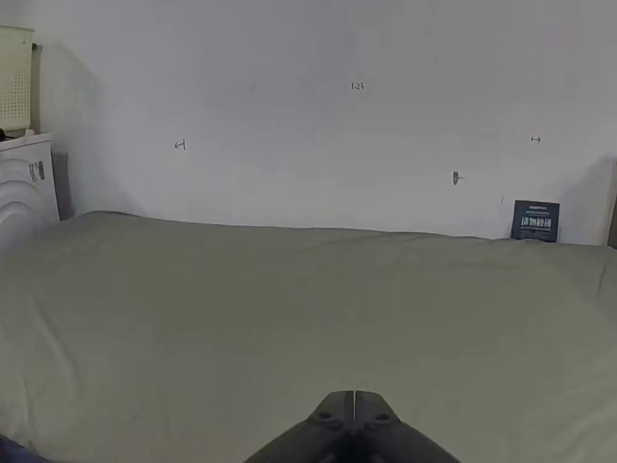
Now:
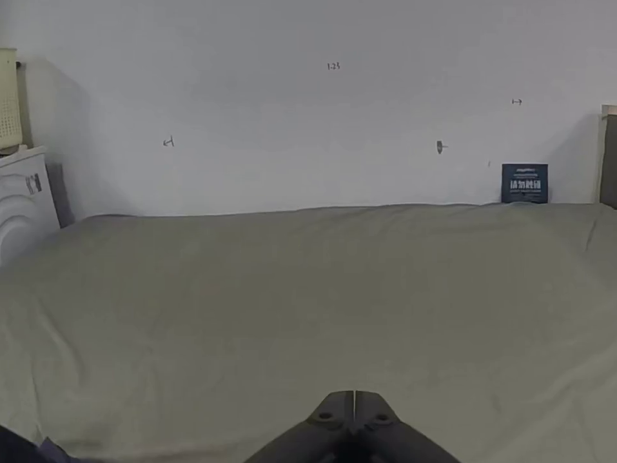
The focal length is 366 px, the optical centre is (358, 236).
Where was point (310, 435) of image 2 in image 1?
on the gripper
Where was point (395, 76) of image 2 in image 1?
[418, 102]
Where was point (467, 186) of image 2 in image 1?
[479, 220]
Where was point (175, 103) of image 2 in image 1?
[191, 105]
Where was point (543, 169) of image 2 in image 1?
[554, 208]
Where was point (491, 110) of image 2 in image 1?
[510, 145]
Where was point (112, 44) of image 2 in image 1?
[132, 38]
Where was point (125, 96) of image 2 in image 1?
[140, 92]
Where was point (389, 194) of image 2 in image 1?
[401, 220]
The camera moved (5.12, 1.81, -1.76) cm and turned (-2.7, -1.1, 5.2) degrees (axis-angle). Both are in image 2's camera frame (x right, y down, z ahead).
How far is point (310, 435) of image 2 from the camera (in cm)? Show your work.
In image 1: it moves with the camera, so can't triangulate
Depth by eye ≈ 8.3 cm
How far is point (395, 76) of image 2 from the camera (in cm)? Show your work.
In image 1: (418, 102)
Lens distortion: too large to triangulate
Depth by eye ≈ 109.7 cm
